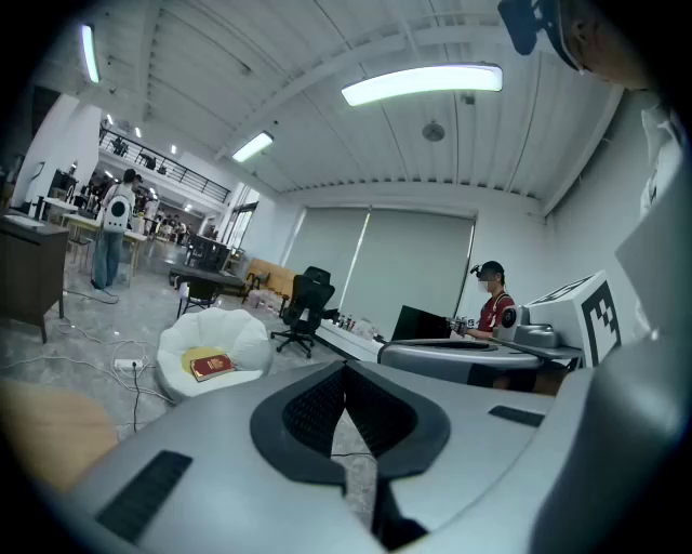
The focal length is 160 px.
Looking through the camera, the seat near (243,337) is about one hundred seventeen centimetres away.
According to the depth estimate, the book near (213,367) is eighty-five centimetres from the camera.
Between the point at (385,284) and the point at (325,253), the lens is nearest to the point at (385,284).
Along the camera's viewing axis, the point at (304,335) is two hundred thirty-nine centimetres out.
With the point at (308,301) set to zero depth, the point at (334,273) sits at one hundred four centimetres.
